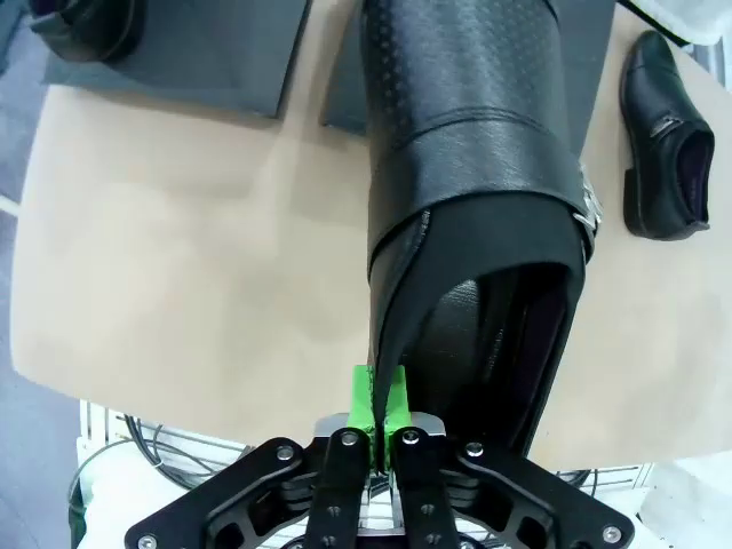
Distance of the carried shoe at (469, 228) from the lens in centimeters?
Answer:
Approximately 10.2 centimeters
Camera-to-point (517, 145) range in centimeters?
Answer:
Approximately 10.4 centimeters
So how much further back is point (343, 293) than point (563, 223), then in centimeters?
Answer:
Approximately 26.0 centimeters
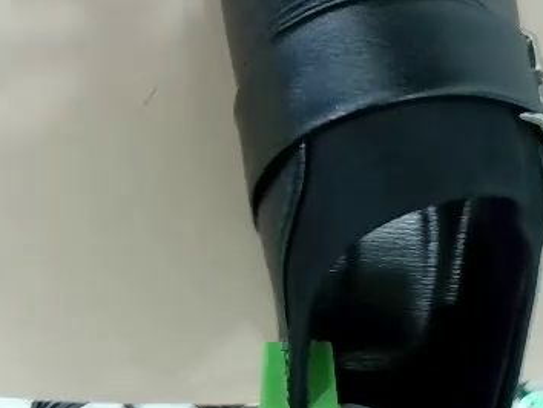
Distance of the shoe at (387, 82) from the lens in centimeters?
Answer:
Approximately 10.3 centimeters
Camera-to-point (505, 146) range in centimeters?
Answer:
Approximately 10.2 centimeters
